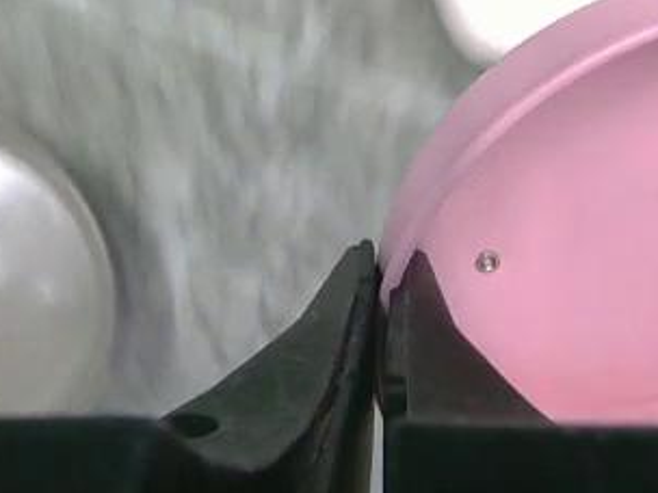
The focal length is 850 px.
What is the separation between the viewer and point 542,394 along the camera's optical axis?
0.558 ft

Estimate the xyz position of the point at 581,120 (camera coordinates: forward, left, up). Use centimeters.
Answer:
(13.6, -4.2, 2.1)

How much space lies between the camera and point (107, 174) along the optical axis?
0.261 meters

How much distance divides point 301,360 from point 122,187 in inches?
7.05

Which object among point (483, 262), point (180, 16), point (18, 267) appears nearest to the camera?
point (483, 262)

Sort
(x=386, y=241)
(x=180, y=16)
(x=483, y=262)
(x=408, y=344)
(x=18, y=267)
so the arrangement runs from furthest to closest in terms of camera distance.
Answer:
(x=18, y=267) > (x=180, y=16) > (x=483, y=262) > (x=386, y=241) > (x=408, y=344)

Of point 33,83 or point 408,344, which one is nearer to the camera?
point 408,344

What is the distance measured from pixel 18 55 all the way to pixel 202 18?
0.176 ft

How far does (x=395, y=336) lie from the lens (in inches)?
4.06

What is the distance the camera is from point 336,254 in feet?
0.886

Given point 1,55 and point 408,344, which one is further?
point 1,55

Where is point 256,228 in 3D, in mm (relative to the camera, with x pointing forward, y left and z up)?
(267, 22, 6)

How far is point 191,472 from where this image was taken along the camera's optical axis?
0.041m

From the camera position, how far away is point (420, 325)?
0.348 ft

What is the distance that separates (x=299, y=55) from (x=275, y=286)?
7.4 centimetres

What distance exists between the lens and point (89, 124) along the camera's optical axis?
256 mm

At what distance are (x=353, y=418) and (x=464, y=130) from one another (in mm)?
54

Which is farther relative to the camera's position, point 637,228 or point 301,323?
point 637,228

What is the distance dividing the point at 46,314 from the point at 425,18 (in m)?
0.145

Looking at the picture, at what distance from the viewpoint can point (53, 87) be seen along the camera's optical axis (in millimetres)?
252

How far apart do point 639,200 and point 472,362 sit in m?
0.069

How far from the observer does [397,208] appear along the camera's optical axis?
5.09 inches

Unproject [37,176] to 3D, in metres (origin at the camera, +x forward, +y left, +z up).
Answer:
(0.254, 0.084, 0.021)
